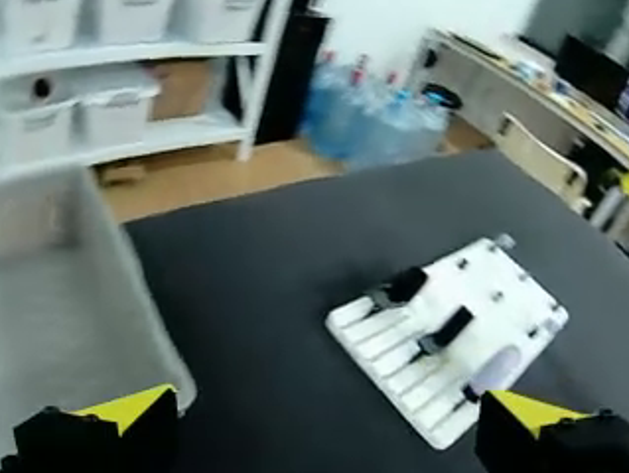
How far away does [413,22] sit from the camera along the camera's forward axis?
2388 millimetres

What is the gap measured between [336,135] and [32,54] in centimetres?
146.1

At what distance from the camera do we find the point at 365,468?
10.59 inches

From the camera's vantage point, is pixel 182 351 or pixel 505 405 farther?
pixel 182 351

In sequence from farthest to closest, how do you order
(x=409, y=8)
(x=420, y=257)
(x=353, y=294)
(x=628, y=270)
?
(x=409, y=8), (x=628, y=270), (x=420, y=257), (x=353, y=294)

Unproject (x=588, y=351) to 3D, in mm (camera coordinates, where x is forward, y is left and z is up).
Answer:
(425, -344, -145)

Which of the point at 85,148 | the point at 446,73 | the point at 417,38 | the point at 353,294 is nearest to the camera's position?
the point at 353,294

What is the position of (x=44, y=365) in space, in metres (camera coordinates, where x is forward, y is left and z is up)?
(0.258, 0.207, -0.098)

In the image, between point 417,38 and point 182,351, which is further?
point 417,38

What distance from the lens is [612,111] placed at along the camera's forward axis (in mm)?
2072

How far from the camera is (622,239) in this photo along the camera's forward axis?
2.101m

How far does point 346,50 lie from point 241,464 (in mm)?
2393

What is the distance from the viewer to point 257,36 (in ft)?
5.184

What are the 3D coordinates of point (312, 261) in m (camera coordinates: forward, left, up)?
(0.425, 0.002, -0.025)

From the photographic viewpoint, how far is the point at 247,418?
0.915ft

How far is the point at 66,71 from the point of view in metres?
1.324

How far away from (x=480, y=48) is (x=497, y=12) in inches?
26.81

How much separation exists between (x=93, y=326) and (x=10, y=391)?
9.1 centimetres

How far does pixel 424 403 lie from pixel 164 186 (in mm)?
1543

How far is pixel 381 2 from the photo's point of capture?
216.3 centimetres

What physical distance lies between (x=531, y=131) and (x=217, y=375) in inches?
110.88

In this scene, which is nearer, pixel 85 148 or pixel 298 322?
pixel 298 322

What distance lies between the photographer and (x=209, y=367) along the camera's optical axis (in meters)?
0.302
